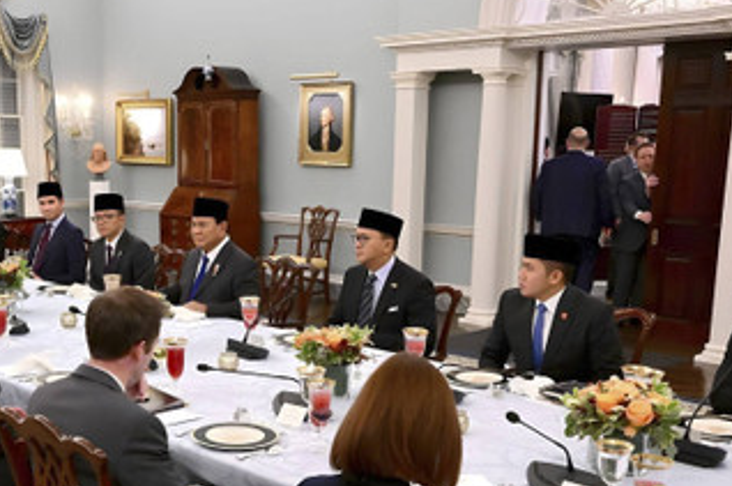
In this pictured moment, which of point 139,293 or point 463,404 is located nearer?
point 139,293

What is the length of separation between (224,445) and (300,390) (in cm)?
76

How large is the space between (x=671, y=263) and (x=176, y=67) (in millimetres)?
6222

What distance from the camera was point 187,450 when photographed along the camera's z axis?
302cm

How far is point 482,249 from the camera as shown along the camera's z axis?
9206mm

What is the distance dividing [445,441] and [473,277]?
7.40m

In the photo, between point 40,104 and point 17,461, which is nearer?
point 17,461

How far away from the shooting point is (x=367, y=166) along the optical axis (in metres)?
10.1

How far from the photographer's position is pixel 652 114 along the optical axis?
1305 cm

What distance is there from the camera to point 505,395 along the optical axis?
148 inches

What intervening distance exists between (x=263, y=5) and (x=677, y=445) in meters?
8.73

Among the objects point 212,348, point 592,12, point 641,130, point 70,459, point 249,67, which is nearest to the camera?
point 70,459

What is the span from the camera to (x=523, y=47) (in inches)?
347

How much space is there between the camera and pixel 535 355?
443 centimetres

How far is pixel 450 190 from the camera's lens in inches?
382

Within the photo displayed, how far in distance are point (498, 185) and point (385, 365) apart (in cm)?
723

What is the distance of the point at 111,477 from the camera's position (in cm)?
246

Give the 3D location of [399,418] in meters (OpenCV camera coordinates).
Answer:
(0.06, 0.34, 1.92)

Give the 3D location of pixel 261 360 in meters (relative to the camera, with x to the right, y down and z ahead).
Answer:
(-0.46, 0.51, 4.25)

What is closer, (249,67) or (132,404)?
(132,404)

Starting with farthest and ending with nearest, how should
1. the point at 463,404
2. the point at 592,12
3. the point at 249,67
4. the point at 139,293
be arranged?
the point at 249,67 → the point at 592,12 → the point at 463,404 → the point at 139,293

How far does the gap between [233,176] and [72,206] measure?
117 inches

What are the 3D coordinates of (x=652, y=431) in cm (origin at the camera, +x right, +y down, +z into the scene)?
(72, 48, 257)
